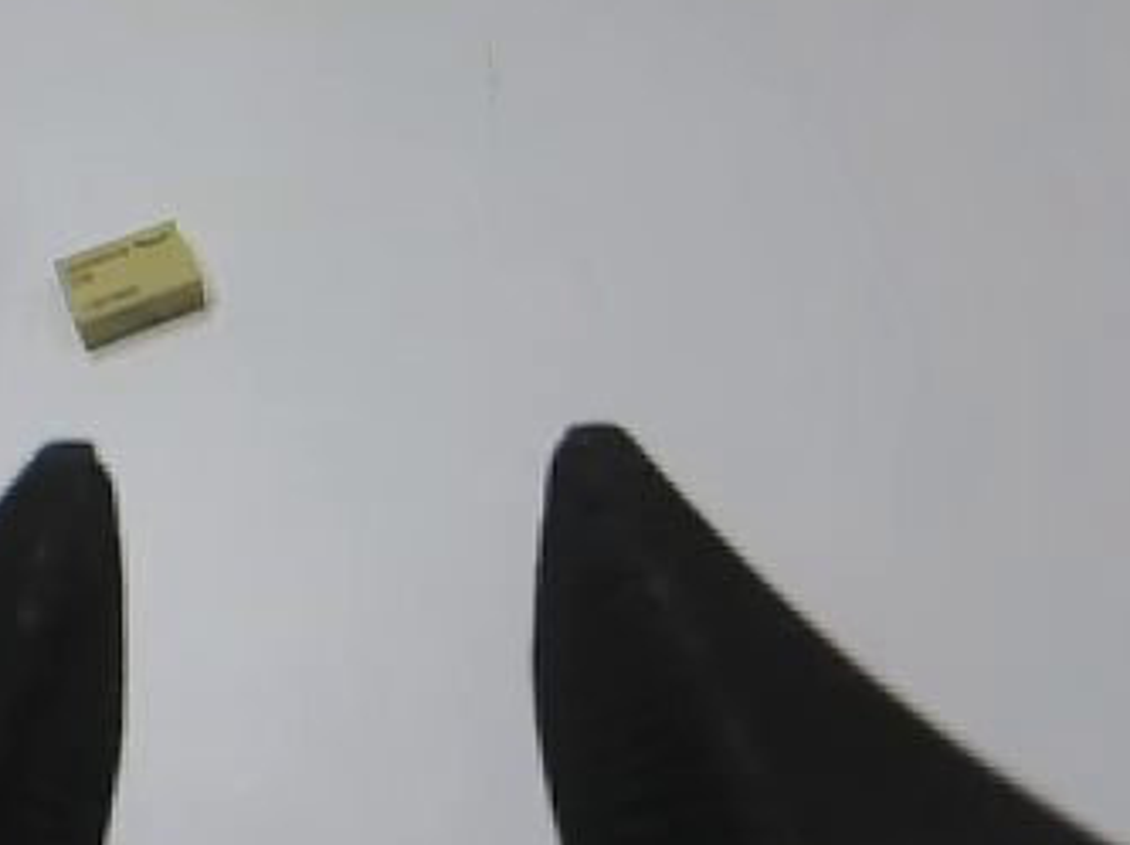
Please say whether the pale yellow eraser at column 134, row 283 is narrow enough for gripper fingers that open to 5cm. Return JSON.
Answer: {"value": true}
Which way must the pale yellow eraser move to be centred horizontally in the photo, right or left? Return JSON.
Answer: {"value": "right"}
